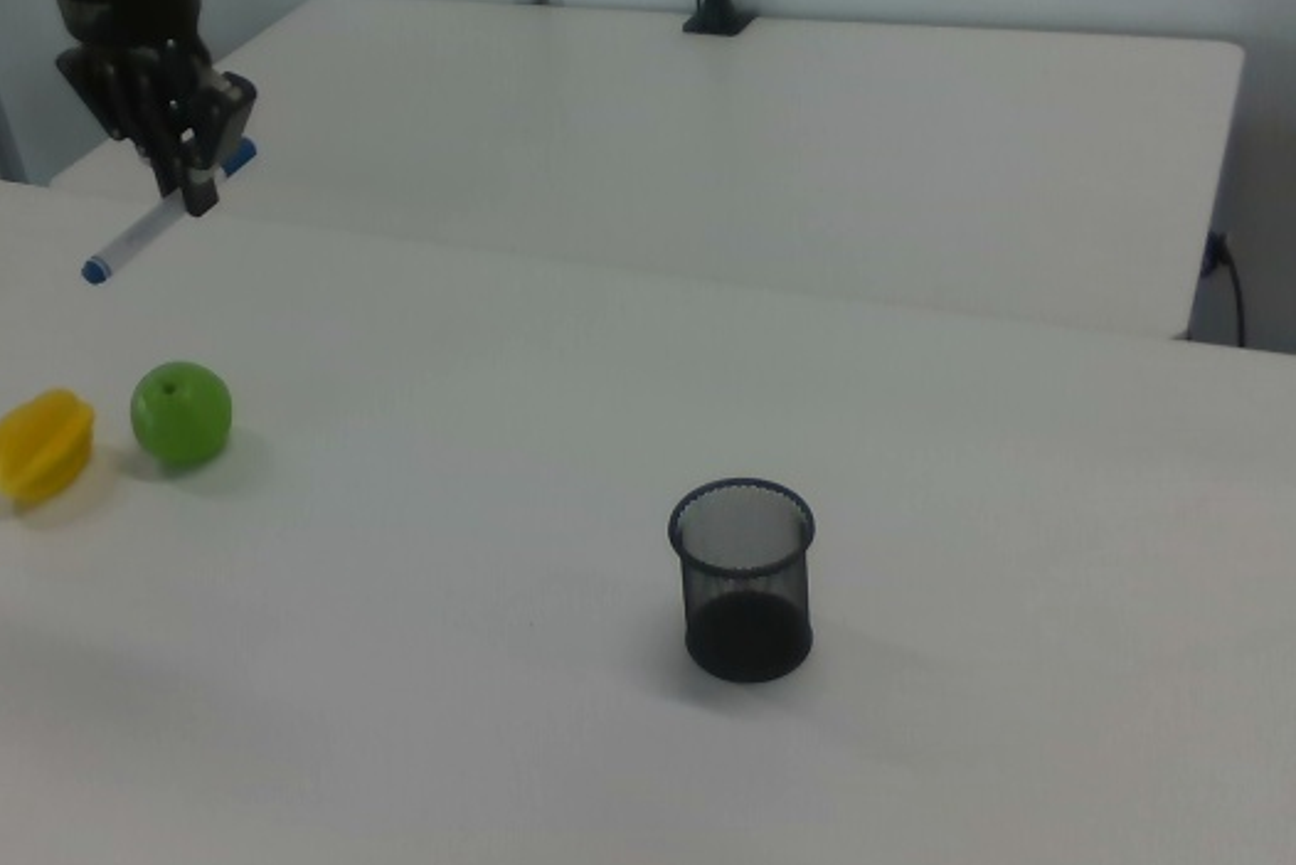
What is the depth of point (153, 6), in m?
0.788
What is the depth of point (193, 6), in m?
0.811
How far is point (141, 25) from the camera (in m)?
0.790
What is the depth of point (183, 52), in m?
0.812
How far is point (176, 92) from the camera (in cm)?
83.0
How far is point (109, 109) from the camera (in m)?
0.878
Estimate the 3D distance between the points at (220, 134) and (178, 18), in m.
0.068
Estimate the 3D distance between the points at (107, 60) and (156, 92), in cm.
3.7
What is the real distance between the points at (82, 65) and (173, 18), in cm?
10.0
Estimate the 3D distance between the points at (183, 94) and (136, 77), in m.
0.027
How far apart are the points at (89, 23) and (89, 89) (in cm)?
8.8
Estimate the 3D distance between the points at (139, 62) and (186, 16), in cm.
4.5
